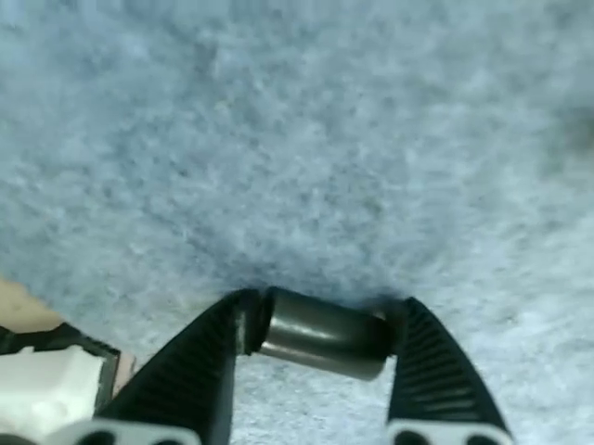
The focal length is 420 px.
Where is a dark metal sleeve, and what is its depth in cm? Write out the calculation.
Pixel: (312, 333)
Edges: (316, 367), (332, 304)
Apparent span = sqrt((332 - 316)**2 + (367 - 304)**2) = 65 px
Real span ~ 1.8 cm
Distance from the camera = focal length * real span / apparent span = 420 * 1.8 / 65 = 11.6 cm
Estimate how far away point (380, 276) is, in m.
0.110
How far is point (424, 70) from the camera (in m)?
0.074
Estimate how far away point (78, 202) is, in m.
0.091
